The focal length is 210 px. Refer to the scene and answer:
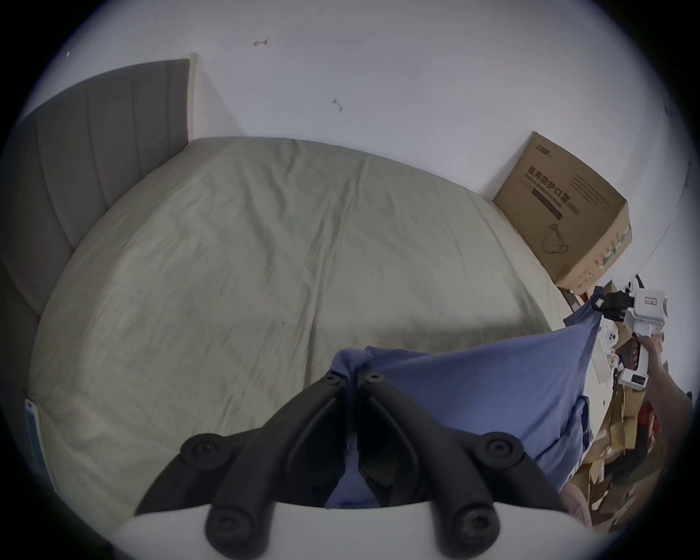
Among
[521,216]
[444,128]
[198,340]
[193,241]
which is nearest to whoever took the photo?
[198,340]

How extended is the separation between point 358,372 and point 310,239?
0.849 ft

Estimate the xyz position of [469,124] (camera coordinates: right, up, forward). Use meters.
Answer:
(0.517, 0.677, 0.629)

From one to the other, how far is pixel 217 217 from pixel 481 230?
2.304 feet

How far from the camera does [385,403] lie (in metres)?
0.07

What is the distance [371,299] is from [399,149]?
0.76m

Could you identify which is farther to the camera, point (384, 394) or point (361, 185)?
point (361, 185)

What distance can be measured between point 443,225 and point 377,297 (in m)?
0.33

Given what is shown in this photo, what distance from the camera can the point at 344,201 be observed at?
16.70 inches

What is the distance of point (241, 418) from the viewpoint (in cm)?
15.2

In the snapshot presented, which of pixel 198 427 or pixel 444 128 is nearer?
pixel 198 427

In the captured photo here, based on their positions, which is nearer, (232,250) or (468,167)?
(232,250)

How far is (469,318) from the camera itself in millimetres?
309

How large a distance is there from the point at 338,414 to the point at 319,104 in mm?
871

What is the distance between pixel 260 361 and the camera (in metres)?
0.19

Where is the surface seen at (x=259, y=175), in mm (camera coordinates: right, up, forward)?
(-214, 249, 420)

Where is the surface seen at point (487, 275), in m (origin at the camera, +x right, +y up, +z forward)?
(0.314, 0.014, 0.409)

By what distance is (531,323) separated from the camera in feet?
1.17

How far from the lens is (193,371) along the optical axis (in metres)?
0.16

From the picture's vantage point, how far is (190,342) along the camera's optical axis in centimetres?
17.9

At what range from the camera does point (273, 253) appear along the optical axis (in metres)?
0.29

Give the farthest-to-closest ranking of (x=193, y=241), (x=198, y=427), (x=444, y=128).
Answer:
(x=444, y=128) → (x=193, y=241) → (x=198, y=427)

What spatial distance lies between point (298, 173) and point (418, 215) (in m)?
0.32
